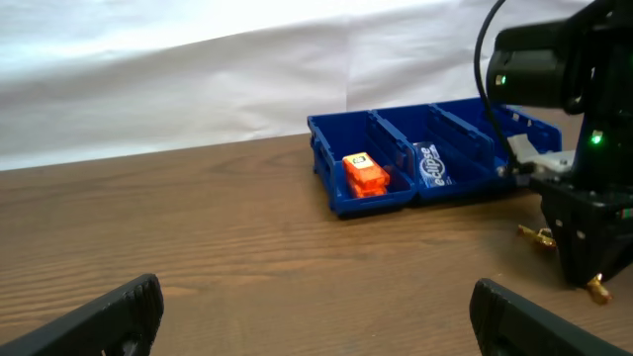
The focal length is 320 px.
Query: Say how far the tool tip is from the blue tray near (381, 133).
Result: 37.4 centimetres from the fingertips.
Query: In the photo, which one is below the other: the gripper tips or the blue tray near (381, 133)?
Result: The gripper tips appear below the blue tray near (381, 133) in the photo.
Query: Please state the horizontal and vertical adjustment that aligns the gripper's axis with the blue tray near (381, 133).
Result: It's 7.6 centimetres to the right and 6.8 centimetres down in the gripper's frame.
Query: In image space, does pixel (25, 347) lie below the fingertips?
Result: Yes.
